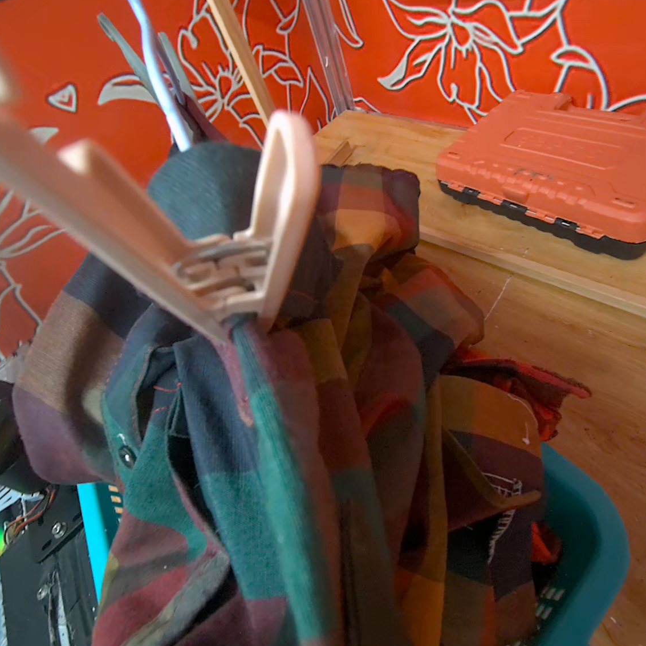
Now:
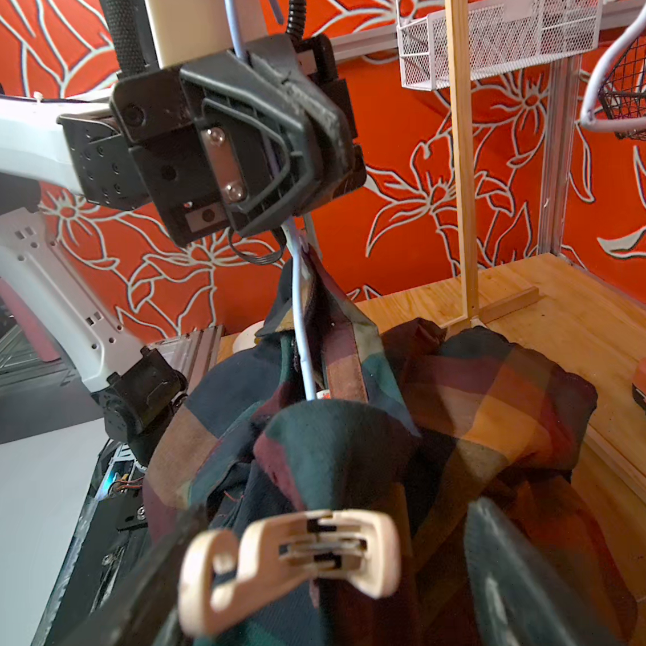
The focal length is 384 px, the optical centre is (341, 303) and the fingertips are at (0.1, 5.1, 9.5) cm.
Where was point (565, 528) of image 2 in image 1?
[421, 280]
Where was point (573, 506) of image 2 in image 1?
[422, 265]
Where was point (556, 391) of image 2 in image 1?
[390, 187]
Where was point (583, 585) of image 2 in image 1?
[444, 306]
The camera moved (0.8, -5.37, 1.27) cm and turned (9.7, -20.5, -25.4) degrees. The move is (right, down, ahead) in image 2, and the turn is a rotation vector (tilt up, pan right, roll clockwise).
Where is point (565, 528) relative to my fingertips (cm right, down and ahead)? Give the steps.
Match in image 1: (421, 280)
Lens distortion: small, but non-square pixels can throw off triangulation
Estimated depth: about 24.2 cm
Right of the camera: about 14.2 cm
Down from the camera: about 13.3 cm
Offset = (right, down, depth) - fingertips = (14.2, 13.3, 24.2) - (0.1, 5.1, 9.5) = (14.1, 8.2, 14.7) cm
Would the fingertips close on that exact spot? no
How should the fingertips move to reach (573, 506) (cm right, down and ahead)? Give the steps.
Match in image 1: (422, 265)
Lens distortion: small, but non-square pixels can throw off triangulation
Estimated depth: about 25.9 cm
Right of the camera: about 15.7 cm
Down from the camera: about 12.8 cm
Offset = (right, down, depth) - fingertips = (15.7, 12.8, 25.9) - (0.1, 5.1, 9.5) = (15.6, 7.7, 16.4) cm
Would the fingertips close on that exact spot? no
